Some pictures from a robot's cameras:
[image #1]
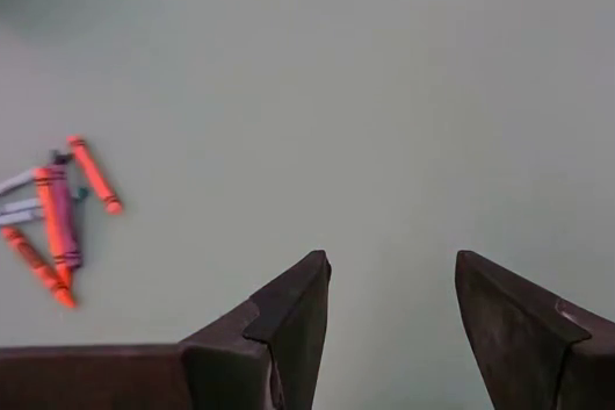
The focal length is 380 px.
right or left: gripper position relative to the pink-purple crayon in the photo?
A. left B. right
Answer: B.
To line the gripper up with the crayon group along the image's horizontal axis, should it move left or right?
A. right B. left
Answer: B.
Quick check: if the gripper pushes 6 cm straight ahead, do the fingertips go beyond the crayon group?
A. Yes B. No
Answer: B.
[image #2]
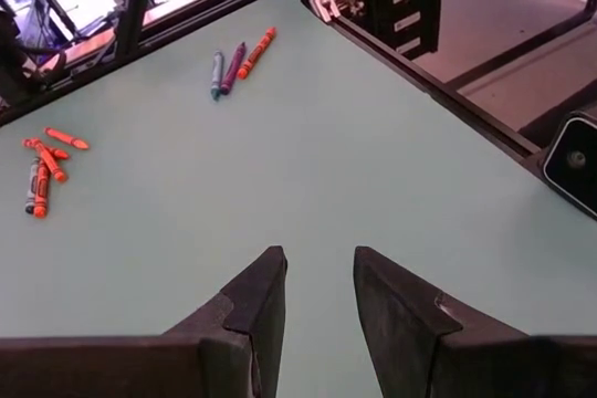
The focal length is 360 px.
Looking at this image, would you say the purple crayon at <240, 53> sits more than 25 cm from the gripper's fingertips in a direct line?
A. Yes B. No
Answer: A.
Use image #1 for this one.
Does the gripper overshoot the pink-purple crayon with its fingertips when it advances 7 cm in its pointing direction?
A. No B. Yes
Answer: A.
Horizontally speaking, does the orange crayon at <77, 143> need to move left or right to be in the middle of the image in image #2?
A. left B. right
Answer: B.
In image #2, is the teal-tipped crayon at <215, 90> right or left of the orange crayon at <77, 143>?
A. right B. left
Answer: A.
